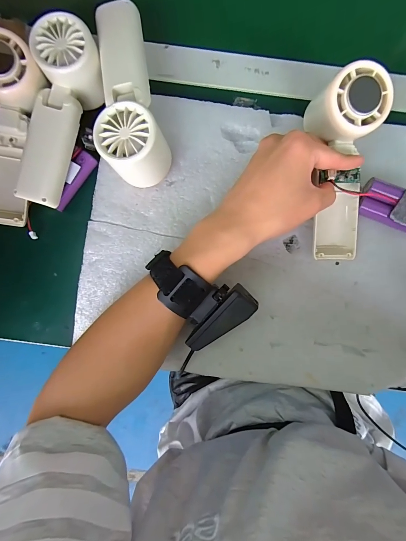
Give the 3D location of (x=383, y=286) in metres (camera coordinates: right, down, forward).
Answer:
(0.188, 0.017, 0.269)

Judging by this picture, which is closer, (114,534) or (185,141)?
(114,534)

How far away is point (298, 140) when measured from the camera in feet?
0.64

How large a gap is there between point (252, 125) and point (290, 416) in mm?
355

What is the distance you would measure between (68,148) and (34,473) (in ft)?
0.87

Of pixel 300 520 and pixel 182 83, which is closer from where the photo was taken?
pixel 300 520

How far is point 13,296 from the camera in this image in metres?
0.28

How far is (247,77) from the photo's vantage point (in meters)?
0.29

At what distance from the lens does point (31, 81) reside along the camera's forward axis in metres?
0.24

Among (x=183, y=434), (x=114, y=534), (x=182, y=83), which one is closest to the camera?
(x=114, y=534)

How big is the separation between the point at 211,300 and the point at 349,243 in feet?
0.52

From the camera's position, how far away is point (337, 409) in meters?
0.37

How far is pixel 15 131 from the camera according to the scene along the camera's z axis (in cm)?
25.7

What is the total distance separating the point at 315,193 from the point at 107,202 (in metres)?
0.20

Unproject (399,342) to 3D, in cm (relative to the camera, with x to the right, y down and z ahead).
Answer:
(20.2, 7.4, 26.5)

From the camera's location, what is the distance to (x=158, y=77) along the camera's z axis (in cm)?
27.8

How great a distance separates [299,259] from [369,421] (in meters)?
0.31

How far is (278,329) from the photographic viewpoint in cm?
26.6

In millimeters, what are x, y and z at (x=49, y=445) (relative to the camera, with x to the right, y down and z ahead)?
(-112, 128, 189)

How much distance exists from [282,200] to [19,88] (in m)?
0.26

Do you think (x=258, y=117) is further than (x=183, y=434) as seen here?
No

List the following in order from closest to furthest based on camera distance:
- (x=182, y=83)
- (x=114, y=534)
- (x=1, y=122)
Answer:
1. (x=114, y=534)
2. (x=1, y=122)
3. (x=182, y=83)

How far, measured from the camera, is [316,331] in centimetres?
26.5
